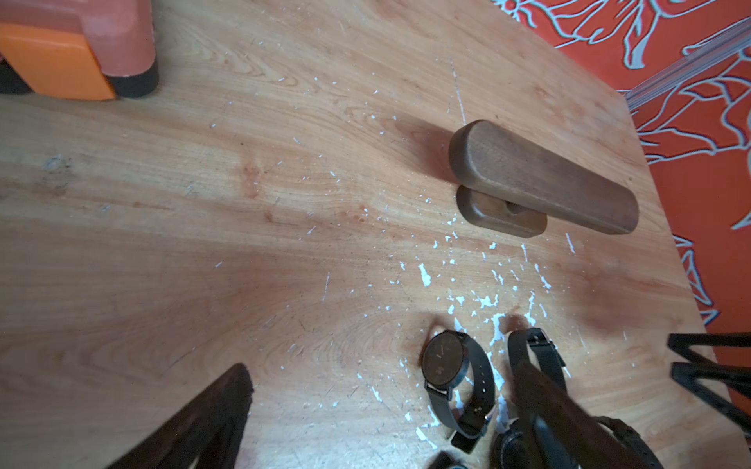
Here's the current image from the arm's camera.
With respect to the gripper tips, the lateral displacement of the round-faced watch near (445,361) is 4.9 cm right.
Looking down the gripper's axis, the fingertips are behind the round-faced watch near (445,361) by 7.2 cm.
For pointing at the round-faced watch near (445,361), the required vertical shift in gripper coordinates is down.
